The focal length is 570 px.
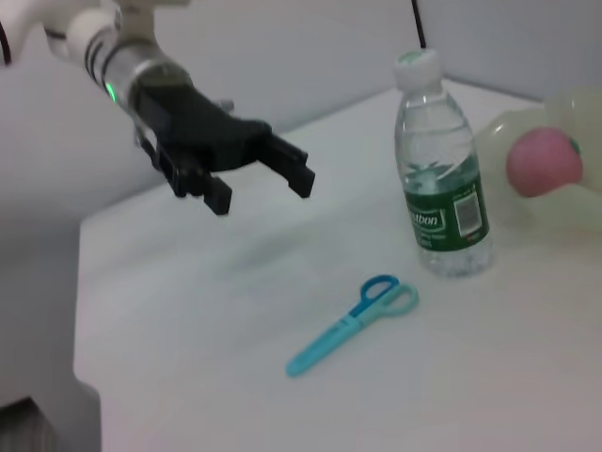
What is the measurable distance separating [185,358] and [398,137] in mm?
250

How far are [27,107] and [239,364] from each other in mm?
537

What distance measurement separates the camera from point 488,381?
14.31 inches

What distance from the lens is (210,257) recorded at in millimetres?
622

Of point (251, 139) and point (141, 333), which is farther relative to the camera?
point (141, 333)

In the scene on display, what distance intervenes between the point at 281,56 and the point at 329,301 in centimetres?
50.2

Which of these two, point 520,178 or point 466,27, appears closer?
point 520,178

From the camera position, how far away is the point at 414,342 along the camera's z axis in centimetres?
41.4

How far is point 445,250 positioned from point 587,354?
0.126m

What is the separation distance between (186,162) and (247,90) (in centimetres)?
49.5

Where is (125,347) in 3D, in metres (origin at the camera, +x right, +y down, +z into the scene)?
(-0.165, 0.109, 0.520)

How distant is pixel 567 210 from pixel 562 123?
155 mm

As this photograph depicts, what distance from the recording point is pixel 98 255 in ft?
2.350

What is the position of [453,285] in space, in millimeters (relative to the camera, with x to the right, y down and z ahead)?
(117, 47, 456)

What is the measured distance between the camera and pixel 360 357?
16.41 inches

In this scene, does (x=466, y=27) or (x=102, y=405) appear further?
(x=466, y=27)

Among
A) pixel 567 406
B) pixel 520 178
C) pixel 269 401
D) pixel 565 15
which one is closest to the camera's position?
pixel 567 406

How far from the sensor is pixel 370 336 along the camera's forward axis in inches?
17.06

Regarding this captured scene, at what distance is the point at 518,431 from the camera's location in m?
0.327

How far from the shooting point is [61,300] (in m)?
0.896

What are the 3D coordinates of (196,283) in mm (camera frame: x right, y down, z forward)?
(-114, 58, 583)

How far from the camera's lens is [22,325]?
888 mm

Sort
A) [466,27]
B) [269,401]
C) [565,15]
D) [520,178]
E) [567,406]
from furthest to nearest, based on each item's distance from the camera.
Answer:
[466,27] > [565,15] > [520,178] > [269,401] > [567,406]
